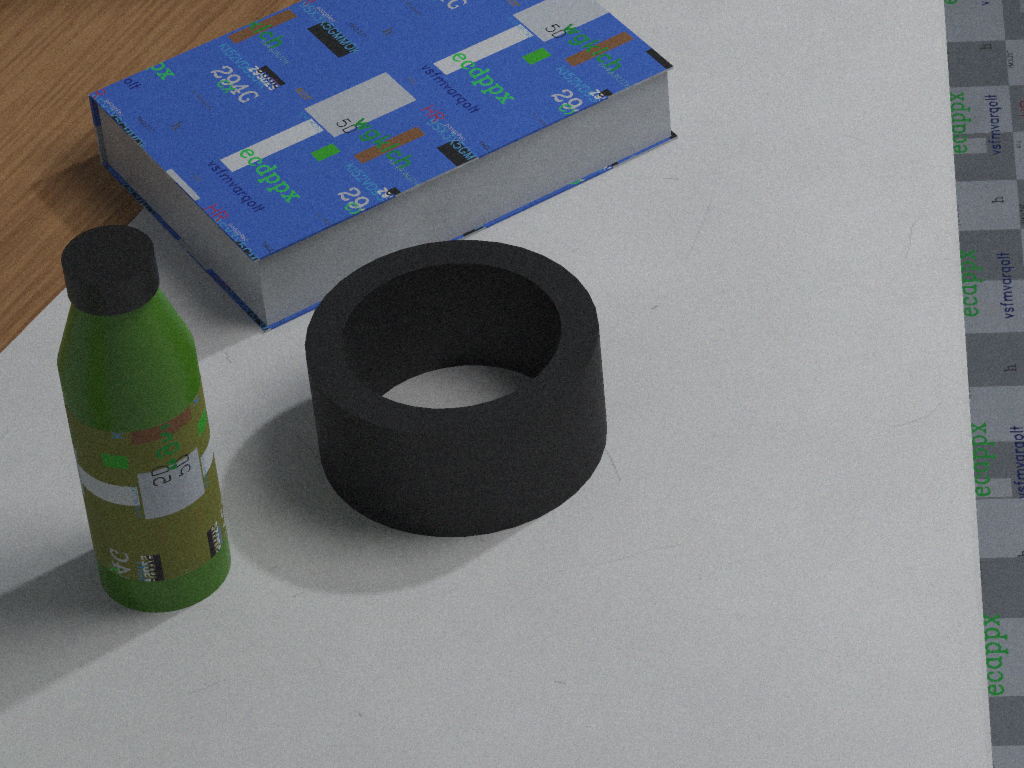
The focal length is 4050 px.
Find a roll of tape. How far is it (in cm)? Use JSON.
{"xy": [467, 447], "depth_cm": 136.1}
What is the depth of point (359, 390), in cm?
137.6
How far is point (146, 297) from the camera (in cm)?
129.6
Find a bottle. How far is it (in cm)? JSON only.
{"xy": [139, 427], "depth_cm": 131.6}
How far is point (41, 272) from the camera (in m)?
1.512
